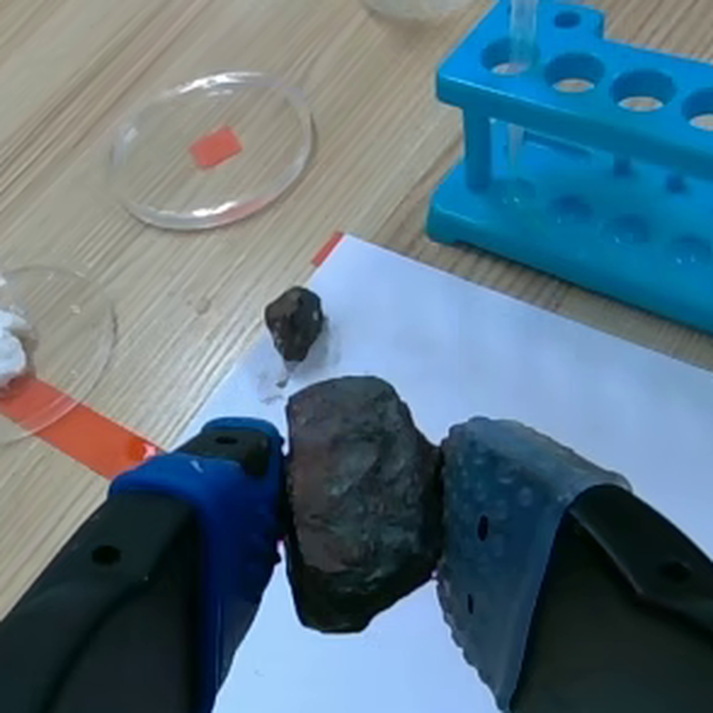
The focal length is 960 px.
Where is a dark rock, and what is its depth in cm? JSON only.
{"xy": [367, 491], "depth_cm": 13.8}
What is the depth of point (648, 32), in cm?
39.3
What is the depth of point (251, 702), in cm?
28.6
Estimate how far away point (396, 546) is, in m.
0.14
